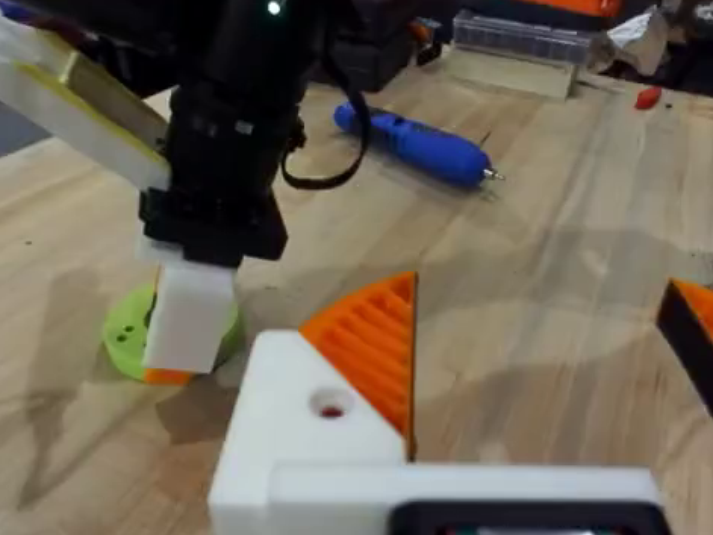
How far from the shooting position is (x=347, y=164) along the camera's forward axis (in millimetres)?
612

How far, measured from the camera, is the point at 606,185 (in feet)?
1.92

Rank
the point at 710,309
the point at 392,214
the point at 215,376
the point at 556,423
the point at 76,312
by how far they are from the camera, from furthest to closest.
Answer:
the point at 392,214
the point at 76,312
the point at 215,376
the point at 556,423
the point at 710,309

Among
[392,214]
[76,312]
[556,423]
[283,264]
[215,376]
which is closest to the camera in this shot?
[556,423]

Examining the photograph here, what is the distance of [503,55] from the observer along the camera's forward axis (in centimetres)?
79.1

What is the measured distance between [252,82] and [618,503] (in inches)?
8.97

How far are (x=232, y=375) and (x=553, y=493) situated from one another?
301mm

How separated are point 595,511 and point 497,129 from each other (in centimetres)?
65.5

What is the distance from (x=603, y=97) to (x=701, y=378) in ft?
2.45

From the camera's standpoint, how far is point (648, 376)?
371 mm

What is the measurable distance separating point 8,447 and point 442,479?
32.0 cm

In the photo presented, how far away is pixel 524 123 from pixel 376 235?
13.18 inches

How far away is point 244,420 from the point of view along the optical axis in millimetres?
129

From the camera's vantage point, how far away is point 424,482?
10.1 centimetres

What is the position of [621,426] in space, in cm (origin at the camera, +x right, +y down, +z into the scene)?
(16.9, 10.1, 33.8)

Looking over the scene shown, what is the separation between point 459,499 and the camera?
3.86 inches

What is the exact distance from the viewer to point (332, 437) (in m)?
0.12

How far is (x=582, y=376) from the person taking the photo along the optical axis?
14.63 inches

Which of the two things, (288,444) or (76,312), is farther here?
(76,312)

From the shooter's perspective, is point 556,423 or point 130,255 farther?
point 130,255

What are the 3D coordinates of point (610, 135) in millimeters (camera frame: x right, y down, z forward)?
(330, -171, 692)

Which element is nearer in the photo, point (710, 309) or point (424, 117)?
point (710, 309)

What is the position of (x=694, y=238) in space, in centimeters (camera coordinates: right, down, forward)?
(32.6, -2.8, 50.8)
